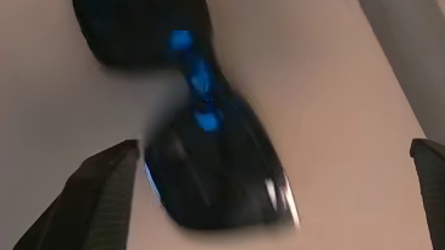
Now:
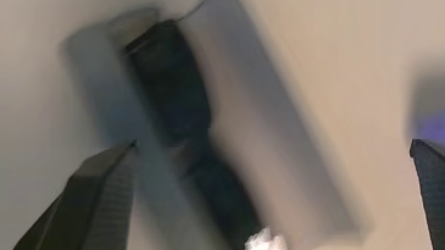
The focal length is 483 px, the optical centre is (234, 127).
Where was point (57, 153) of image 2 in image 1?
[336, 64]
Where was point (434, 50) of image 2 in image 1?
out of view
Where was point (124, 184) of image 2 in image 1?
on the gripper
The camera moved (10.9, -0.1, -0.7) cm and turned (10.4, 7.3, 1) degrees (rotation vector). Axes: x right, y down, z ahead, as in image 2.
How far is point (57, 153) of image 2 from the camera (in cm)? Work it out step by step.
Same point in image 1: (336, 64)
Lens distortion: small
With the camera's turn undone = (336, 64) rotated by (-10.4, -7.3, -1) degrees = (272, 151)
Shift in x = 272 - 57 = 215 px
Pixels from centre = 272 - 234 = 38 px
Depth = (focal length * move right - pixels from centre * move ahead) / shift = (483 * 10.9 - 38 * (-0.7)) / 215 = (5264.7 - (-26.6)) / 215 = 5291.3 / 215 = 24.6 cm
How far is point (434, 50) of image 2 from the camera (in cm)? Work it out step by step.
Same point in image 1: out of view, so can't triangulate
Depth by eye: about 35.0 cm
